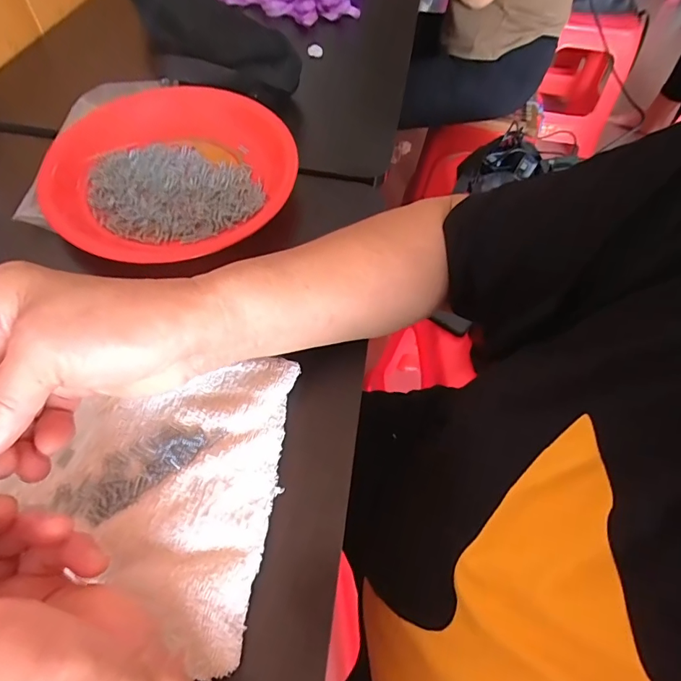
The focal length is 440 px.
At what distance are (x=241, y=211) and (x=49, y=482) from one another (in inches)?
10.34

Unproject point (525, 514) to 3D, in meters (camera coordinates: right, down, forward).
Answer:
(0.088, 0.083, 0.209)

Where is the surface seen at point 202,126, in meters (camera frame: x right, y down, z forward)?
(-0.142, -0.221, 0.453)

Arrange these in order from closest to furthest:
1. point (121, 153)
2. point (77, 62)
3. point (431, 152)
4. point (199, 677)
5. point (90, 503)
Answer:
1. point (199, 677)
2. point (90, 503)
3. point (121, 153)
4. point (77, 62)
5. point (431, 152)

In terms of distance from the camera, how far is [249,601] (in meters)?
0.24

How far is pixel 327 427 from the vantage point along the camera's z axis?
314mm

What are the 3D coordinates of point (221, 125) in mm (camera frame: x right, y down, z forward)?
(-122, -221, 451)

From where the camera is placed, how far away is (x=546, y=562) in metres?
0.19

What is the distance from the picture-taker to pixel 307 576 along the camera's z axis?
0.26m

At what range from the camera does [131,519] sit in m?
0.25

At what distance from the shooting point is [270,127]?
0.44 m

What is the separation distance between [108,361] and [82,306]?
0.03 metres

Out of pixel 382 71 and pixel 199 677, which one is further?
pixel 382 71

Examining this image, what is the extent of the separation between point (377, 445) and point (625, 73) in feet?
6.06

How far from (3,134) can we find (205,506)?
0.48 metres

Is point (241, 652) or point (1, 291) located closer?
point (1, 291)

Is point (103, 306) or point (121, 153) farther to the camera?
point (121, 153)

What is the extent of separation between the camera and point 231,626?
0.749 feet

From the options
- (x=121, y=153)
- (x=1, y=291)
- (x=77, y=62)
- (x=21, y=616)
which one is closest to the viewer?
(x=21, y=616)

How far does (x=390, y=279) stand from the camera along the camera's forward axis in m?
0.30

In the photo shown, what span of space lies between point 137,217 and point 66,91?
45.1 cm

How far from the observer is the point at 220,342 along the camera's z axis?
0.23 metres

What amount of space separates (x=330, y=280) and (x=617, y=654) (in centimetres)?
21.9
